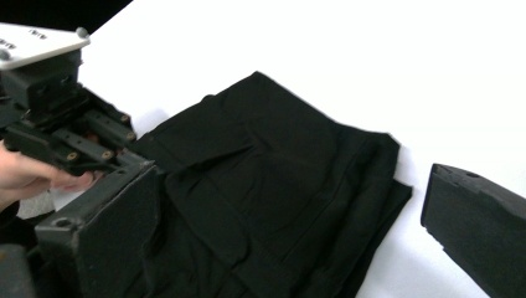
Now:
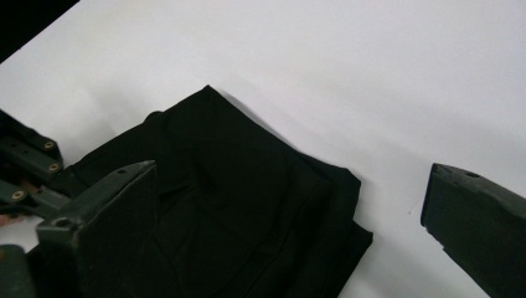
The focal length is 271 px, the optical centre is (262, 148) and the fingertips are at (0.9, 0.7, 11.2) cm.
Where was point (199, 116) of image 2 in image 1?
[250, 96]
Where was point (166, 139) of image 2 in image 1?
[224, 115]
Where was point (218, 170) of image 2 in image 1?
[271, 139]
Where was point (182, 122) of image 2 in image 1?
[237, 101]
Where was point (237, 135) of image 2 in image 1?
[286, 111]
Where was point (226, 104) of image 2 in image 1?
[275, 86]
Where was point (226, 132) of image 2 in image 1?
[276, 108]
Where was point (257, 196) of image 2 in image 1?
[308, 158]
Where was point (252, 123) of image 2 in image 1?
[299, 101]
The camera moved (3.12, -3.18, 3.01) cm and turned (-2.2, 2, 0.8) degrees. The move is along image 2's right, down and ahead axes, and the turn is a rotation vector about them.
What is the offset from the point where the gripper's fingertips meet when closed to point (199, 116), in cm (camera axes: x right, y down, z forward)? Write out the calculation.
In image 1: (250, 96)
Lens distortion: small
Without the rotation = (250, 96) rotated by (2.2, -2, -0.8) degrees = (240, 85)
Parallax in x = 240 - 199 = 41 px
Pixels from centre = 240 - 262 = -22 px
Depth = (focal length × move right - pixels from centre × move ahead) / parallax = (271 × 3.12 - (-22) × 3.01) / 41 = (845.52 - (-66.22)) / 41 = 911.74 / 41 = 22.2 cm
Right of the camera = (x - centre x) × depth / focal length = (199 - 262) × 22.2 / 271 = -5.2 cm
Down from the camera = (y - centre y) × depth / focal length = (116 - 148) × 22.2 / 271 = -2.6 cm
From the fingertips = (right, down, depth) - fingertips = (-5.2, -2.6, 22.2) - (0.9, 0.7, 11.2) = (-6.1, -3.3, 11.0) cm
Would closing now pinch that exact spot? no
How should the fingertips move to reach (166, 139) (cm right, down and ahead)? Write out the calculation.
In image 1: (224, 115)
Lens distortion: small
Without the rotation = (224, 115) rotated by (2.2, -2, -0.8) degrees = (214, 105)
Parallax in x = 214 - 166 = 48 px
Pixels from centre = 214 - 262 = -48 px
Depth = (focal length × move right - pixels from centre × move ahead) / parallax = (271 × 3.12 - (-48) × 3.01) / 48 = (845.52 - (-144.48)) / 48 = 990 / 48 = 20.6 cm
Right of the camera = (x - centre x) × depth / focal length = (166 - 262) × 20.6 / 271 = -7.3 cm
Down from the camera = (y - centre y) × depth / focal length = (139 - 148) × 20.6 / 271 = -0.7 cm
From the fingertips = (right, down, depth) - fingertips = (-7.3, -0.7, 20.6) - (0.9, 0.7, 11.2) = (-8.2, -1.4, 9.4) cm
Would closing now pinch that exact spot? no
